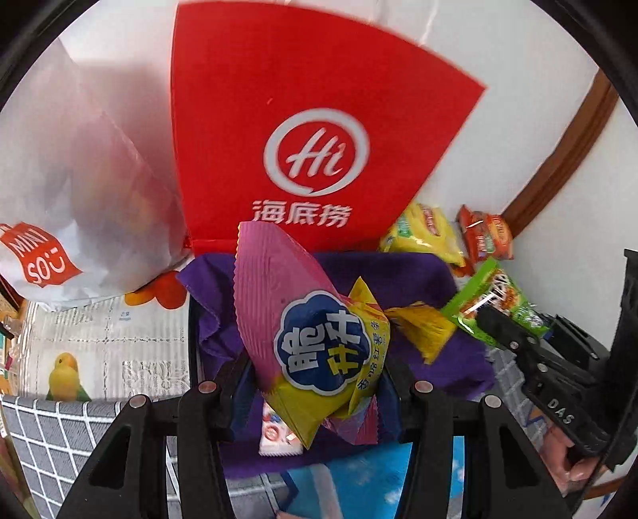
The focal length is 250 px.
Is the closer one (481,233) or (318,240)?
(318,240)

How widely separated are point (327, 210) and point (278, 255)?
160 mm

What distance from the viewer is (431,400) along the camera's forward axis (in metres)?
0.066

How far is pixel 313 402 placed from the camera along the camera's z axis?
0.276 feet

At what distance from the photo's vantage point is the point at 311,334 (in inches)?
3.36

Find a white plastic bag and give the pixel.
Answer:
[72, 192]

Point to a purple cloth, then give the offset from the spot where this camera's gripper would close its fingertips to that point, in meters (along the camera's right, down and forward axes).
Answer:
(411, 280), offset (0.136, -0.032, 0.195)

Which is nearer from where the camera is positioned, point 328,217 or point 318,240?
point 328,217

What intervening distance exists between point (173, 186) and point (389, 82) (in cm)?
24.8

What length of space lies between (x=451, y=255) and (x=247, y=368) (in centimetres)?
38.6

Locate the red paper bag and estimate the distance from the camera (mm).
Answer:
[311, 120], 150 mm

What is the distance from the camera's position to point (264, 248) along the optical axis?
3.41 inches

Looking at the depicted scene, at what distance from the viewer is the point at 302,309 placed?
0.280ft

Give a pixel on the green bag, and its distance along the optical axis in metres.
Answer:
[495, 296], 0.143 metres

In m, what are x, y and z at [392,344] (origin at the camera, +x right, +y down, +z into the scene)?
(0.091, 0.078, 0.270)

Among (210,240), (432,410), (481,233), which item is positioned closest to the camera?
(432,410)

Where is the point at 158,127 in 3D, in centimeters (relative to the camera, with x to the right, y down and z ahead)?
(-16.5, -16.0, 18.5)

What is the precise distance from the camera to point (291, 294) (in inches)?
3.38

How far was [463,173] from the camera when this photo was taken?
1.183 feet

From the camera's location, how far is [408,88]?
129 mm

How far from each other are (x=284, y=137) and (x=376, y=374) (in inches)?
6.46
